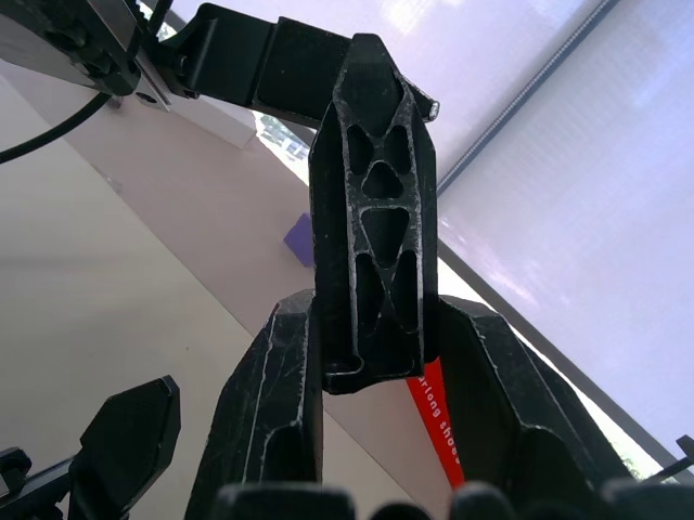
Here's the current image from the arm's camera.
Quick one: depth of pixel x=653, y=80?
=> 30.3 in
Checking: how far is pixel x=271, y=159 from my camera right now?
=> 29.8 in
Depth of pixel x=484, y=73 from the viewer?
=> 33.3 in
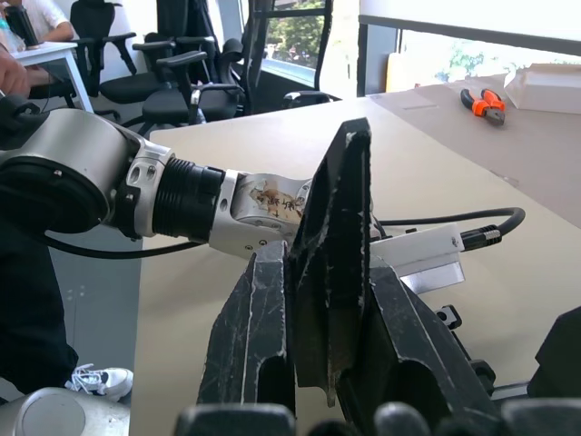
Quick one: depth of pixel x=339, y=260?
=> 2.6 in
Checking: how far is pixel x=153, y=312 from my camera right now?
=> 10.8 in
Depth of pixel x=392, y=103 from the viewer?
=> 25.3 in
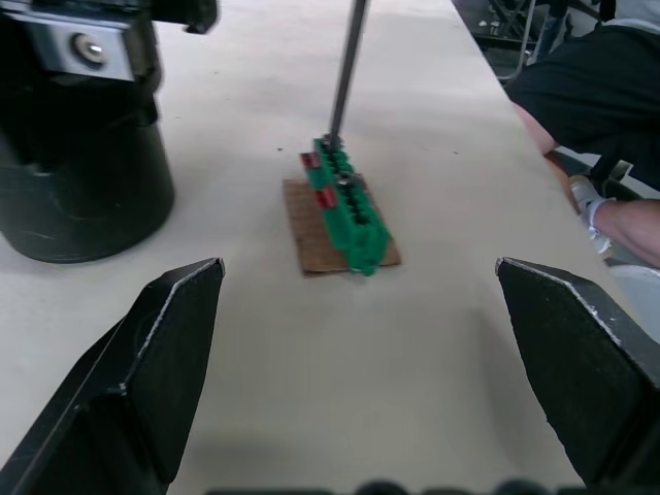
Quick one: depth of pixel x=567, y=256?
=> 5.0 in
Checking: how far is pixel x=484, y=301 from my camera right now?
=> 4.3 in
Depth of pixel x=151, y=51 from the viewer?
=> 3.0 in
